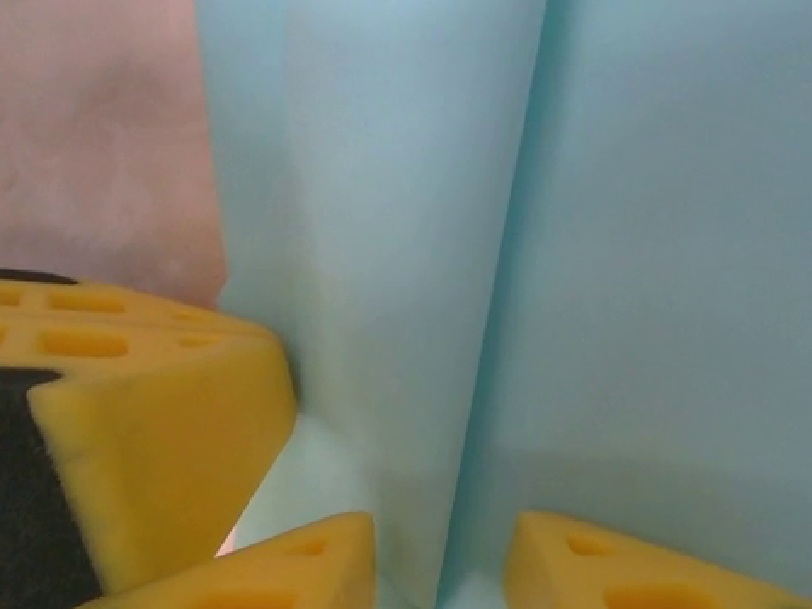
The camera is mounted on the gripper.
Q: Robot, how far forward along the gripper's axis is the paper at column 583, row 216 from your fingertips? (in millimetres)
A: approx. 9 millimetres
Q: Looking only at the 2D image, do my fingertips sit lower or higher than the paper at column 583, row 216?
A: lower
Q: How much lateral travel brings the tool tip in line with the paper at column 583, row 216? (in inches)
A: right: 0.6 inches
